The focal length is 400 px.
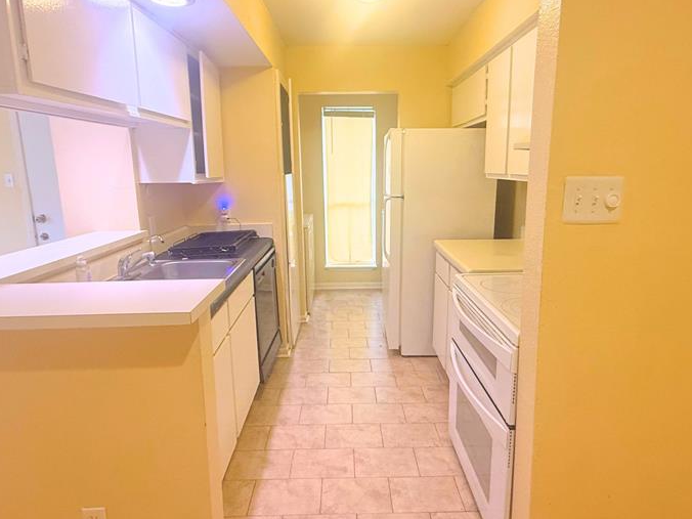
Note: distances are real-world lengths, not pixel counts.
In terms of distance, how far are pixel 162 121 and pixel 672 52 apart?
1.97 metres

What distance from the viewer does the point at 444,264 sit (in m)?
2.64

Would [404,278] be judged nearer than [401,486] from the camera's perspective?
No

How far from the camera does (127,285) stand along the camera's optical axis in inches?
49.3

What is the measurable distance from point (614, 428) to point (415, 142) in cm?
207

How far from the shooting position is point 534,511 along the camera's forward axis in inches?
50.4

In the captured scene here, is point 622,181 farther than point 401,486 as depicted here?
No

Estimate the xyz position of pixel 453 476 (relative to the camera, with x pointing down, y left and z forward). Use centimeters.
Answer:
(100, -51, 191)

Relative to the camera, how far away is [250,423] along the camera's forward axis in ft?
7.70

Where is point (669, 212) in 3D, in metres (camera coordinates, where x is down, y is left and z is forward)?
(-0.13, -0.89, 1.08)

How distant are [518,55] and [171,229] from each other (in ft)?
7.62

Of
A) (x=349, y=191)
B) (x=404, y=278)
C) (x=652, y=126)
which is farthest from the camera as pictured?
(x=349, y=191)

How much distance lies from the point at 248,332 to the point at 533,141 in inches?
68.0

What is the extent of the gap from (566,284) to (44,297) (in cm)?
147

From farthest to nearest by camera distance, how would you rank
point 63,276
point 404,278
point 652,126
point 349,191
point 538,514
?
point 349,191 > point 404,278 > point 63,276 > point 538,514 > point 652,126

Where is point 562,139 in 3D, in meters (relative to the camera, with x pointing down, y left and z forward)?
(-0.32, -0.57, 1.04)

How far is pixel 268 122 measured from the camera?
2.83 meters

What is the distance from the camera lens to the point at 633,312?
114cm

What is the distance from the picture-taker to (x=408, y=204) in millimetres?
2869

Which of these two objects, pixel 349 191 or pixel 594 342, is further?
pixel 349 191

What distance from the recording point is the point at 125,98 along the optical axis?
62.4 inches

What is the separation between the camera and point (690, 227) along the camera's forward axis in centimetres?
109

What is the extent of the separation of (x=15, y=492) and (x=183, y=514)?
48 centimetres
